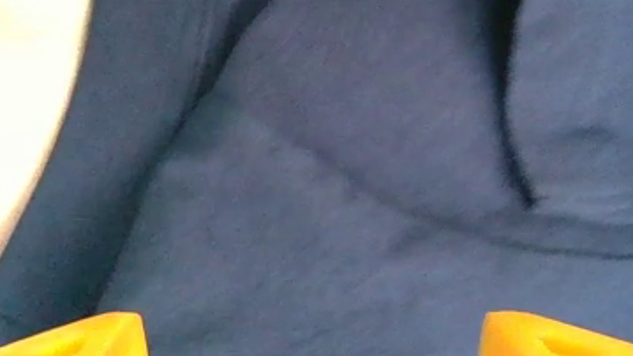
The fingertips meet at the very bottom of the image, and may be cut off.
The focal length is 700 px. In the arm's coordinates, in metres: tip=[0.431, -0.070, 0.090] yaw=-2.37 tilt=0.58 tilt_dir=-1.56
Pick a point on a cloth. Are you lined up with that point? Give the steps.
Cloth: pixel (307, 170)
Going straight down, the gripper lands at: (188, 238)
Offset right in the picture: about 0.027 m
Offset up in the picture: about 0.014 m
Picture right, in the arm's axes = (cos(yaw), sin(yaw)) = (cos(-2.37), sin(-2.37)) = (-0.717, -0.697)
Picture up, in the arm's axes = (-sin(yaw), cos(yaw)) = (0.697, -0.717)
Move = offset right * picture right + offset up * picture up = 0.027 * (-0.717, -0.697) + 0.014 * (0.697, -0.717) = (-0.010, -0.029) m
New position = tip + move = (0.431, -0.070) + (-0.010, -0.029) = (0.421, -0.099) m
Length of the move = sqrt((-0.010)^2 + (-0.029)^2) = 0.031 m
Lined up (within 0.02 m)? 0.031 >= 0.02, so no
